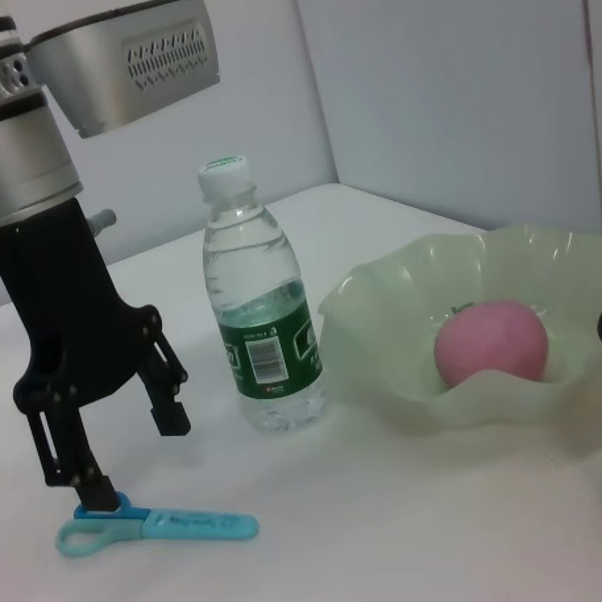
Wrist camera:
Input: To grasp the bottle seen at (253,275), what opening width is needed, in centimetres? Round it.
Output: It measures about 6 centimetres.
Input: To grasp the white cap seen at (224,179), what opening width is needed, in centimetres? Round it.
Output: It measures about 3 centimetres.
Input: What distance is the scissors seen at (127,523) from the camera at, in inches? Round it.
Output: Approximately 18 inches.
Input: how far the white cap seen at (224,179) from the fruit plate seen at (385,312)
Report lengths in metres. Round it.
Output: ~0.18 metres
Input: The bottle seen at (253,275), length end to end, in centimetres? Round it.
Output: My estimate is 18 centimetres.
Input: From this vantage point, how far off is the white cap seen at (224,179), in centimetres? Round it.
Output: Somewhere near 46 centimetres.
